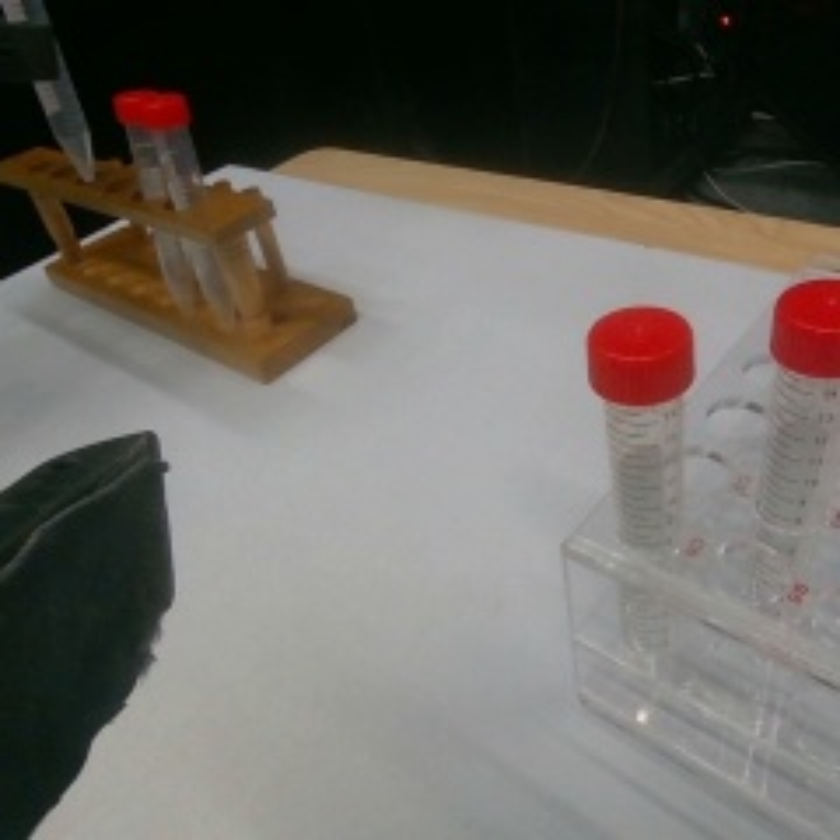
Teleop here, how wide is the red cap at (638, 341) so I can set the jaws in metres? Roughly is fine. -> 0.02m
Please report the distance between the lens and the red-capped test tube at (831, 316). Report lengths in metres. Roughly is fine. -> 0.14m
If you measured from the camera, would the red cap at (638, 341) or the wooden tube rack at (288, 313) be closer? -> the red cap
